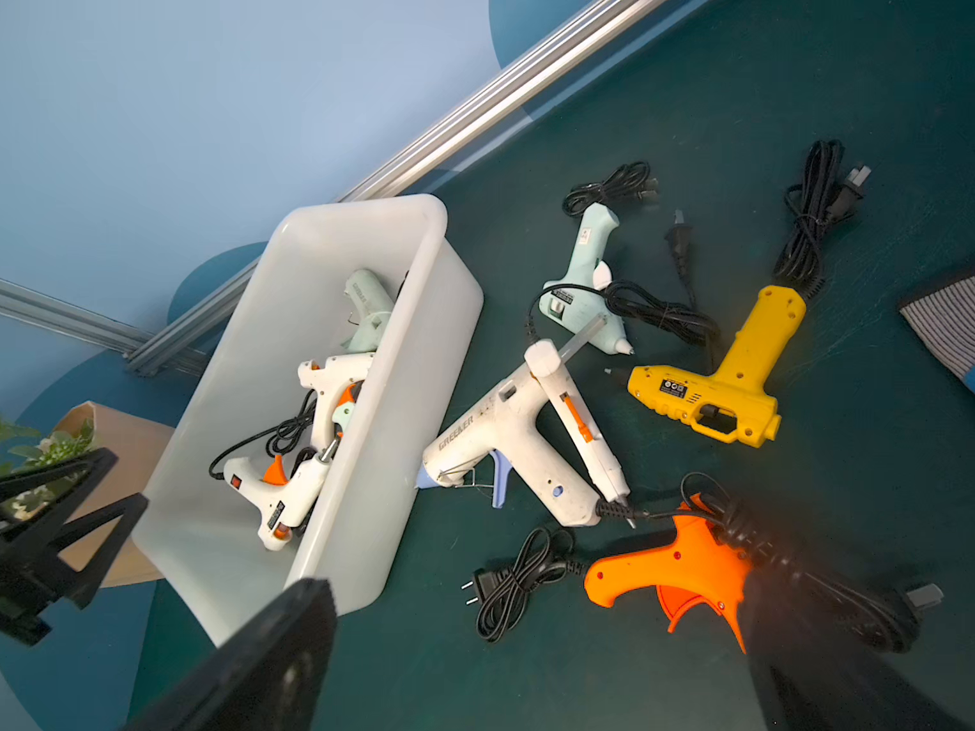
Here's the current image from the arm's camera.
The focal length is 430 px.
Shifting the yellow glue gun located at 724,403 which way, left or right in the camera view, would widen the horizontal gap between it and the blue trigger located at 503,464?
a: left
b: right
Answer: b: right
Which direction, left or right, would a camera pan that heads toward the yellow glue gun located at 724,403?
a: right
b: left
Answer: a: right
